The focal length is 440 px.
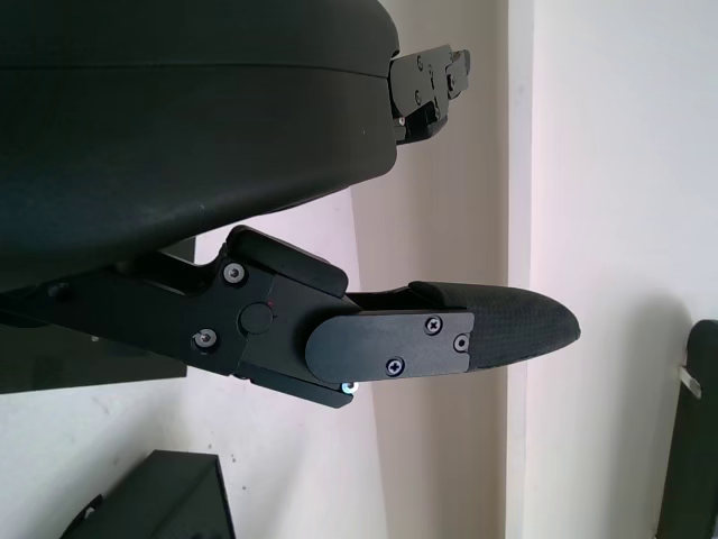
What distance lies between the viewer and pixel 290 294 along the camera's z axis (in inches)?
3.07

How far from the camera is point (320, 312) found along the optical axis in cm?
8.0
